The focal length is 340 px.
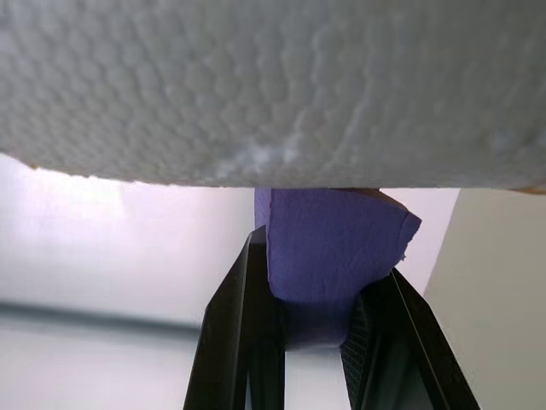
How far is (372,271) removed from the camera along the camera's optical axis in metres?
0.067

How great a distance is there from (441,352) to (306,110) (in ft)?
0.163

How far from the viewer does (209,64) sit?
0.043m

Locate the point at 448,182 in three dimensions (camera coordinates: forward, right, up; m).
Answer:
(0.057, 0.030, 0.004)

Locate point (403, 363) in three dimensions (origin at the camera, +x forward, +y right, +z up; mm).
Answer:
(62, 24, -29)

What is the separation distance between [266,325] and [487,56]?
0.053 metres

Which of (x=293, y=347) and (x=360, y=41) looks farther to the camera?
(x=293, y=347)

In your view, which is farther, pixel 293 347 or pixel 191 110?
pixel 293 347

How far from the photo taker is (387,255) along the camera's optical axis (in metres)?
0.066

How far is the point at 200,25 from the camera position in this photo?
4.1 centimetres

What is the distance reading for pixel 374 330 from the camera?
64mm

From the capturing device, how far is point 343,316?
0.072 m

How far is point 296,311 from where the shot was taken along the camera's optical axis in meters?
0.069

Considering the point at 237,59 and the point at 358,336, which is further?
the point at 358,336

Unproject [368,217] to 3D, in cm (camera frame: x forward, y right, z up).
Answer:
(6.0, 1.7, -0.2)

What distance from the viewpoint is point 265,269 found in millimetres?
68

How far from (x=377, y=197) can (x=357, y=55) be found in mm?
26

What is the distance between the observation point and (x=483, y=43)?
4.2 centimetres

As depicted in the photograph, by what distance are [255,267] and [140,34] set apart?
0.045 m

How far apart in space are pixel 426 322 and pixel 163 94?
0.061 metres
